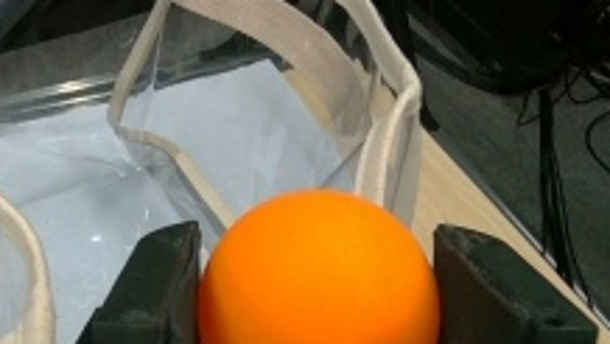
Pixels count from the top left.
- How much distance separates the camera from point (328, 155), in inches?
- roughly 18.2 in
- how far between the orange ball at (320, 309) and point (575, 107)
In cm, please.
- roughly 169.4 cm
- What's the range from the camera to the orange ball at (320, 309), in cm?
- roughly 8.4 cm
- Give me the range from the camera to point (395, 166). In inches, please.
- roughly 7.8 in
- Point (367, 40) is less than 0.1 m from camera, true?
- nope
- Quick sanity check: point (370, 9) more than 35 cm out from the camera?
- nope
